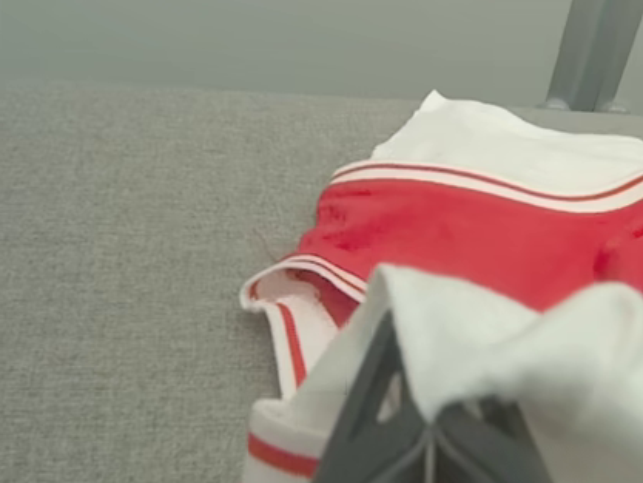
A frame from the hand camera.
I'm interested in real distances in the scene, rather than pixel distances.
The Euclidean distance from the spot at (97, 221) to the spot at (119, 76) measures 17.2 in.
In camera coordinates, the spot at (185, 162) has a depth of 12.6 in.
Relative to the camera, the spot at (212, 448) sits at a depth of 7.9 in.
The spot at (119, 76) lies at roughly 26.9 in from the camera.
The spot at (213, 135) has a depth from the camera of 13.6 in.
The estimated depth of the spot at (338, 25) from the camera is 26.3 in.
